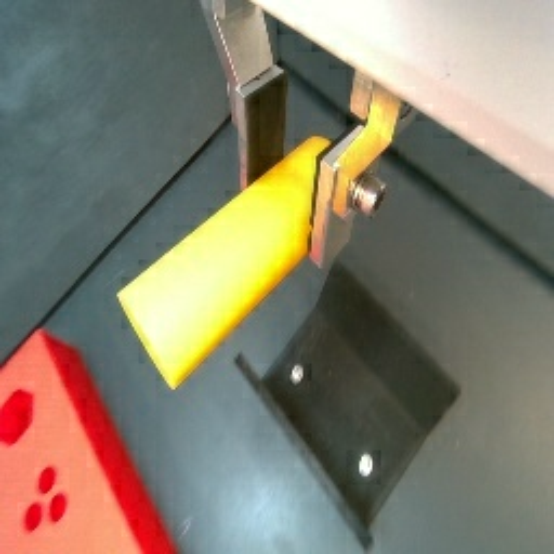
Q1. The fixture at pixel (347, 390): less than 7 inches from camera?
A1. No

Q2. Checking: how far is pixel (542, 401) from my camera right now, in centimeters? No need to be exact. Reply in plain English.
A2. From the viewpoint of this photo, pixel (542, 401) is 26 centimeters away.

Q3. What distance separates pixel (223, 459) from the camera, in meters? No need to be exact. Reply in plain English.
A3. Looking through the camera, pixel (223, 459) is about 0.29 meters away.

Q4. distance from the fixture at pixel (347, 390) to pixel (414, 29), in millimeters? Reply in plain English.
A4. The vector from the fixture at pixel (347, 390) to pixel (414, 29) has a length of 245 millimeters.

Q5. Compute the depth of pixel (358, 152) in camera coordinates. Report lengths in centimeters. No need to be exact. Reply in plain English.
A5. In this image, the depth of pixel (358, 152) is roughly 11 centimeters.

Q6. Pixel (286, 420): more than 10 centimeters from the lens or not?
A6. Yes

